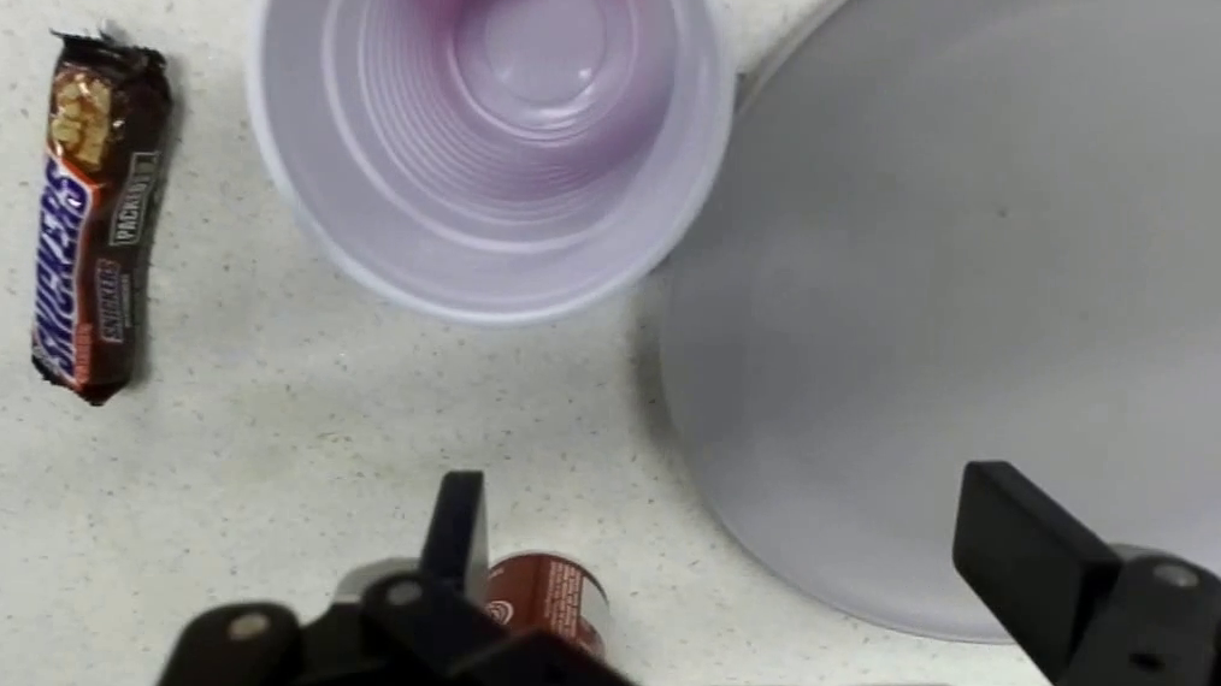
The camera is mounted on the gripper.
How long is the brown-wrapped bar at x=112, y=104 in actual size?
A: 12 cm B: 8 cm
A: 12 cm
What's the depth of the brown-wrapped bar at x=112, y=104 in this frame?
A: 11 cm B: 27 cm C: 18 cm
B: 27 cm
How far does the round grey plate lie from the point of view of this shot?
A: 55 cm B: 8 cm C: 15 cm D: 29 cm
D: 29 cm
